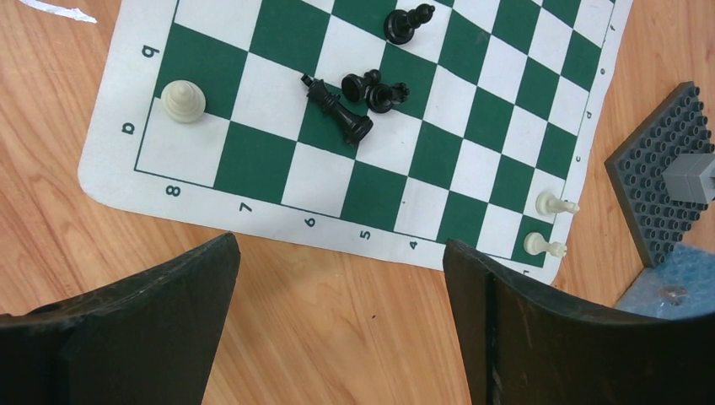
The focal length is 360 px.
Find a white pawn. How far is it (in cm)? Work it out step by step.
Position in the image: (182, 94)
Opposite edges: (183, 80), (183, 122)
Apparent size = 122 - 80 = 42 px
Physical size ~ 2.0 cm
Depth = focal length * physical size / apparent size = 360 * 2.0 / 42 = 17.1 cm
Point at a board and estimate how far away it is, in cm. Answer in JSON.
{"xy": [251, 172], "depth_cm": 19.6}
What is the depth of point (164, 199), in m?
0.181
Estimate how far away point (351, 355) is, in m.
0.235
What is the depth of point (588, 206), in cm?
31.1
